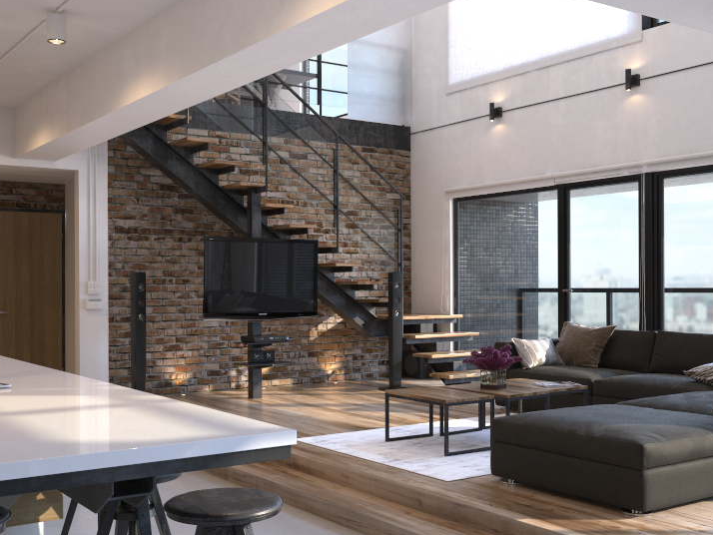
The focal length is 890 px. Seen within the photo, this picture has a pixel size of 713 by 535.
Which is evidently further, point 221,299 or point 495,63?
point 495,63

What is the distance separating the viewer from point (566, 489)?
4340 millimetres

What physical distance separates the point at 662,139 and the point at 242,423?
6.32 m

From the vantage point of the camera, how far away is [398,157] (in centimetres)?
1042

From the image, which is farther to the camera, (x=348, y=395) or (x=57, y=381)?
(x=348, y=395)

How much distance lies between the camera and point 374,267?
10.2 metres

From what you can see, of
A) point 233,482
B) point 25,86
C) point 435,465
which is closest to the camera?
point 435,465

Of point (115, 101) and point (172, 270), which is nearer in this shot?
point (115, 101)

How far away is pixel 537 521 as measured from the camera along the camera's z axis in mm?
3958

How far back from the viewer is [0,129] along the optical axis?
25.8 feet

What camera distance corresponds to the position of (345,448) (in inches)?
225

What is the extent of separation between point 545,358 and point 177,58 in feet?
13.4

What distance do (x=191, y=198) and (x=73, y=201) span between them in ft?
5.34

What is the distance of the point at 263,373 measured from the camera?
30.6 ft

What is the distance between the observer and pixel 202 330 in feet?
29.3

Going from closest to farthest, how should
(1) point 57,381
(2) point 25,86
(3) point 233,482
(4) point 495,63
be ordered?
(1) point 57,381 < (3) point 233,482 < (2) point 25,86 < (4) point 495,63

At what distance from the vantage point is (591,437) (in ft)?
13.9

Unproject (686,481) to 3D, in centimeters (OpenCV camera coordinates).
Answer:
(155, 101, 416)

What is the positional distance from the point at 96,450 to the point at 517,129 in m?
7.73

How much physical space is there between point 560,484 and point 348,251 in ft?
19.2

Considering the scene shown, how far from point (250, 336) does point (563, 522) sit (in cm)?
462

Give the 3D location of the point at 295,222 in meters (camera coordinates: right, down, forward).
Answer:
(-0.66, -0.49, 9.59)

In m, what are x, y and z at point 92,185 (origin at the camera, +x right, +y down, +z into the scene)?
(-2.48, -0.77, 8.33)
